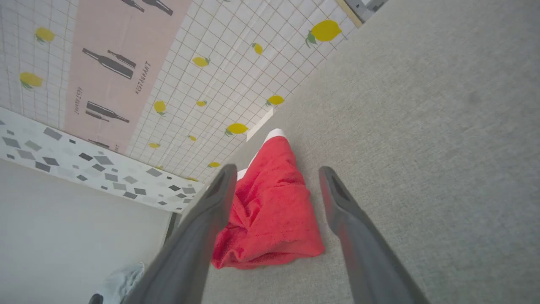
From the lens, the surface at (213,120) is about 104.5 cm away.
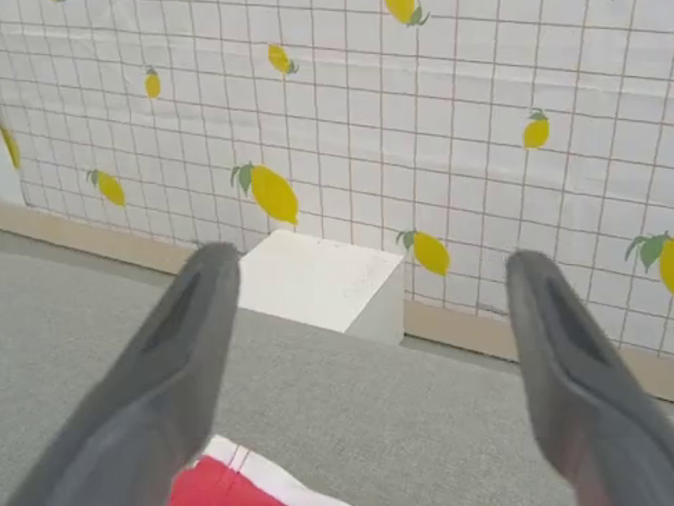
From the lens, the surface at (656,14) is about 71.0 cm away.
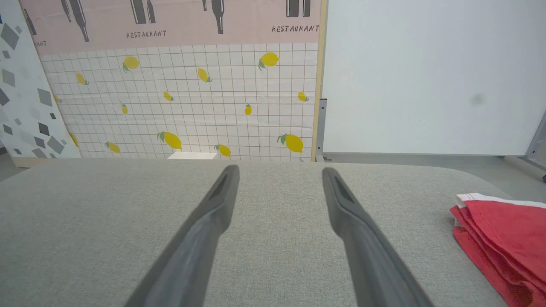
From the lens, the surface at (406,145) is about 109.8 cm away.
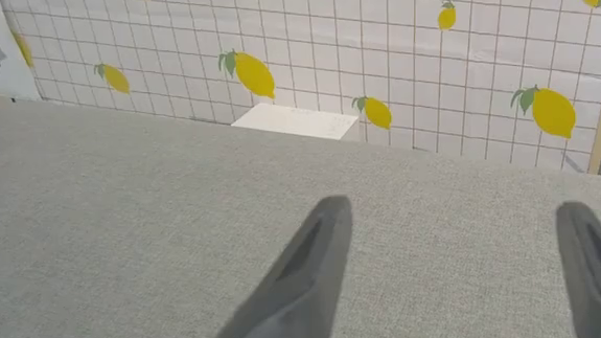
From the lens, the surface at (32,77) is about 137.9 cm away.
